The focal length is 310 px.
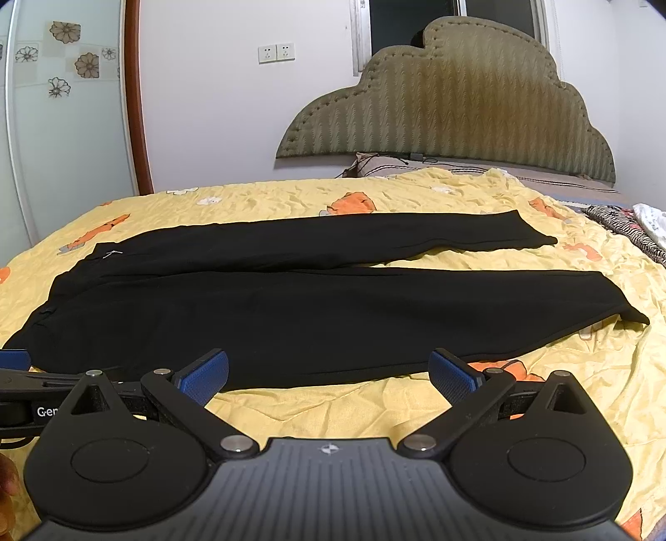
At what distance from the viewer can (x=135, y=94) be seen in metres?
1.154

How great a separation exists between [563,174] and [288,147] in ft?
4.817

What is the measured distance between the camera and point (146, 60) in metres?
1.100

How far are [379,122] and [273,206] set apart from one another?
897 mm

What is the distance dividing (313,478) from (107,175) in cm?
159.6

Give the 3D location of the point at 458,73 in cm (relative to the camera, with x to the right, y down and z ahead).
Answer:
(57.3, -96.6, 113.3)

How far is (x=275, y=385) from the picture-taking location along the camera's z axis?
0.775 ft

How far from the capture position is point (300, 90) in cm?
123.1

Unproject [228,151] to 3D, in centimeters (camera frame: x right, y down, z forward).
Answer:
(-51.3, -63.5, 136.4)

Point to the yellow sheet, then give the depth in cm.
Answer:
(333, 412), 21.4 cm

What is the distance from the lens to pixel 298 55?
3.780ft

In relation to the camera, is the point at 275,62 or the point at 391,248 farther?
the point at 275,62

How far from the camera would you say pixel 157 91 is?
120.0cm

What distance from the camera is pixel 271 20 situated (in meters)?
1.060

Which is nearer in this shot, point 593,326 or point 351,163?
point 593,326

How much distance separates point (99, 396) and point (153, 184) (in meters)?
1.739

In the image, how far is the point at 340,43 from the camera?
1.124 m

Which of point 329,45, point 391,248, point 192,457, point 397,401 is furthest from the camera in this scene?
point 329,45
